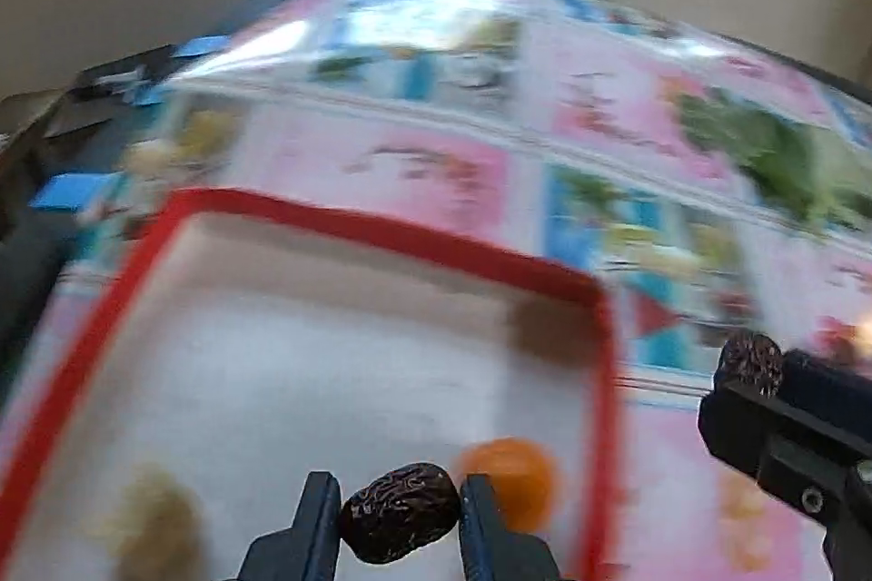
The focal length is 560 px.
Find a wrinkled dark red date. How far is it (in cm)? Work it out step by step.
Pixel: (402, 510)
Endpoints: (380, 478), (416, 549)
Apparent size = sqrt((416 - 380)**2 + (549 - 478)**2) = 80 px
Physical size ~ 1.7 cm
Distance from the camera = focal length * physical size / apparent size = 560 * 1.7 / 80 = 11.9 cm
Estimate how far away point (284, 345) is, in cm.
22.4
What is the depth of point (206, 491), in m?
0.187
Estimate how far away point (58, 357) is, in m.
0.224
